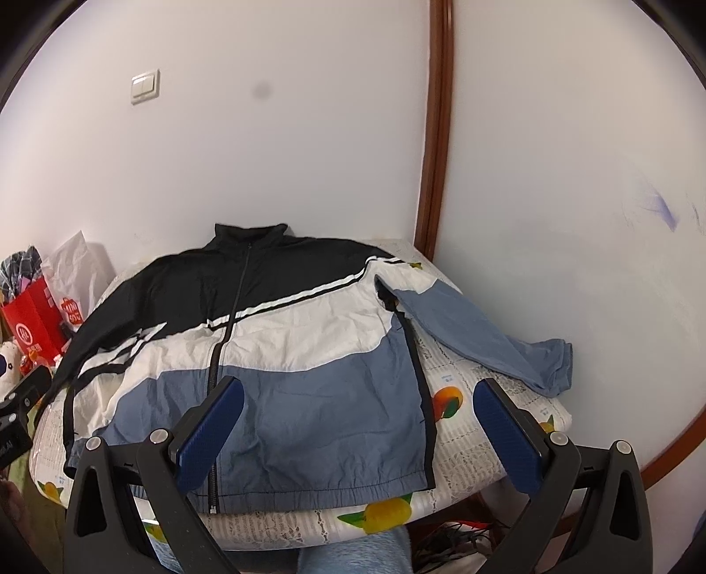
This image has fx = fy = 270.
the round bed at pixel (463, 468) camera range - 0.258m
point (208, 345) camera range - 0.363m
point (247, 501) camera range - 0.204m
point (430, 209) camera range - 0.778m
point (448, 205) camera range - 0.732m
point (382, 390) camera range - 0.345m
